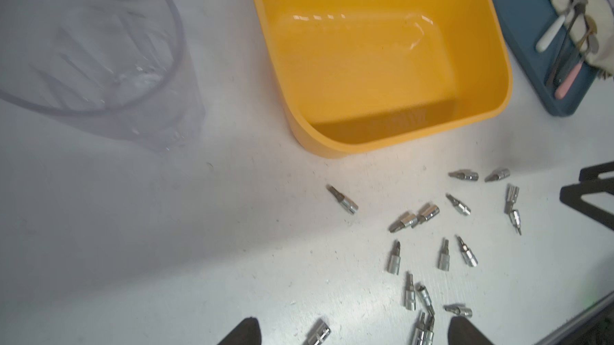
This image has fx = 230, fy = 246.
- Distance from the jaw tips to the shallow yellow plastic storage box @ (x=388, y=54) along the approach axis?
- 0.260 m
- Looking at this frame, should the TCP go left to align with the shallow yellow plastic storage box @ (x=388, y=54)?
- no
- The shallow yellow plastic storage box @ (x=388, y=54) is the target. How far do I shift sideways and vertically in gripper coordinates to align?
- 0.067 m right, 0.096 m up
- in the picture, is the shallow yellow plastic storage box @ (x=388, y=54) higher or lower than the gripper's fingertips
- higher
